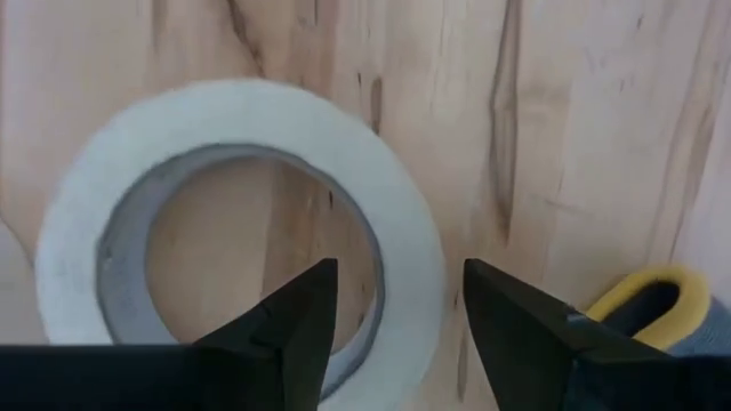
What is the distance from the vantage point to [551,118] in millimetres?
117

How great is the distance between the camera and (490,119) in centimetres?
11.7

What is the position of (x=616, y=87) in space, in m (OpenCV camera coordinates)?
(0.079, -0.038, 0.116)

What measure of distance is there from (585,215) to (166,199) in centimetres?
13.7

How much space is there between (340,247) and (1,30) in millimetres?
126

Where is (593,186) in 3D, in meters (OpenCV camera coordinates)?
(0.074, -0.007, 0.119)

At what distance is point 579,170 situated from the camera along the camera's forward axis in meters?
0.119

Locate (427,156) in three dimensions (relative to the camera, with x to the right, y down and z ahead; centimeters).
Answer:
(2.0, -1.6, 11.9)

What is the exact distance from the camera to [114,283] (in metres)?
0.113

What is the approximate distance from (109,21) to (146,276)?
83 mm

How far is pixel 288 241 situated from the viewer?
122mm

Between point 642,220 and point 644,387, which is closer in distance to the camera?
point 644,387

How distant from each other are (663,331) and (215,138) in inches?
5.31

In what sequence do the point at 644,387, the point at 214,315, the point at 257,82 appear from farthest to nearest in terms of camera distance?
1. the point at 214,315
2. the point at 257,82
3. the point at 644,387

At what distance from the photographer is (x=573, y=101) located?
0.116 metres

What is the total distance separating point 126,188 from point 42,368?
0.272 feet

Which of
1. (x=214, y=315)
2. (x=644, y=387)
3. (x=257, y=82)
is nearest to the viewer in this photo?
(x=644, y=387)

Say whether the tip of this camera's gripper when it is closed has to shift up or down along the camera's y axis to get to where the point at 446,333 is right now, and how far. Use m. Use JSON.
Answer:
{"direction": "down", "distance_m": 0.025}

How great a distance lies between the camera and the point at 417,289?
4.27 inches

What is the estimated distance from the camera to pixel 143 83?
4.59 inches

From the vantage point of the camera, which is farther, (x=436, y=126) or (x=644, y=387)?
(x=436, y=126)

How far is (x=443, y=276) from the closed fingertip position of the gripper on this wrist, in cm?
1.3

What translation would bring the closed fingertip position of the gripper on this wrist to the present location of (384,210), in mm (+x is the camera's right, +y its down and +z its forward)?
(-5, -18, -3)

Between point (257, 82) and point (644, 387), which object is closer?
point (644, 387)

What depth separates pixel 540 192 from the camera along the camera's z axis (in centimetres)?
11.9

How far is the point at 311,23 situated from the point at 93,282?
101 millimetres

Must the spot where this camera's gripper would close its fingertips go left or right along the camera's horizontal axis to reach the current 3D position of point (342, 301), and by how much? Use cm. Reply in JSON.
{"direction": "left", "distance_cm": 1.9}
